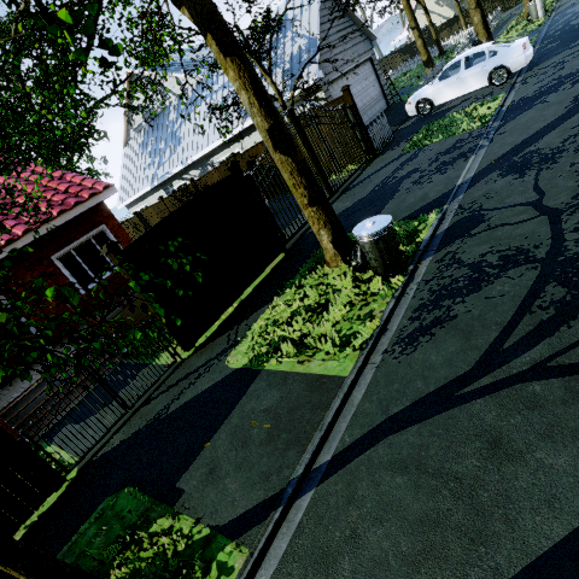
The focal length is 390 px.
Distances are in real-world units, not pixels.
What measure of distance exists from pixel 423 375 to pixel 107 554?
4143 millimetres

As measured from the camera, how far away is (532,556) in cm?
251

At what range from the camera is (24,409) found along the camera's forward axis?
27.2ft

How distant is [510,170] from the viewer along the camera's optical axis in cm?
792

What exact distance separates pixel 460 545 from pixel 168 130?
84.3ft

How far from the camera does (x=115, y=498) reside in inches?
198

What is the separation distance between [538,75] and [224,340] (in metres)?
13.6

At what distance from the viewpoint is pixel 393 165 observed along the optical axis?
12393 mm

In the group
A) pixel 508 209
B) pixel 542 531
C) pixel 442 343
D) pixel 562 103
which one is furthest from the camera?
pixel 562 103

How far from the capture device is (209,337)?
820 centimetres

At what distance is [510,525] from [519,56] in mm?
16141

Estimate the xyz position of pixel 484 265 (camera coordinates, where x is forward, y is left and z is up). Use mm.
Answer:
(5604, -2781, 324)

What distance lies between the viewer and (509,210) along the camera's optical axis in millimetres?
6592

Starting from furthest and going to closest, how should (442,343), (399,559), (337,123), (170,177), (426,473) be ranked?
(170,177) → (337,123) → (442,343) → (426,473) → (399,559)

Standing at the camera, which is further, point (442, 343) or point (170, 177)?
point (170, 177)

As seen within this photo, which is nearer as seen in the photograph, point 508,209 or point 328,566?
point 328,566

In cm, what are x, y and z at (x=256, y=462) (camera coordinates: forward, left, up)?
(447, 40, -206)

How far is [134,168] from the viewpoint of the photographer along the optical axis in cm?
2681

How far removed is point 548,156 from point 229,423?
7626mm

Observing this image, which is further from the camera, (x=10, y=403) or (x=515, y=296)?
(x=10, y=403)

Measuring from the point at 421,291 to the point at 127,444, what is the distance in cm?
528

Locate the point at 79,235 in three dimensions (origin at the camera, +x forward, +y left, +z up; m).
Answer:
(11.95, 6.54, 1.64)

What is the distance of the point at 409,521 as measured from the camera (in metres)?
3.08
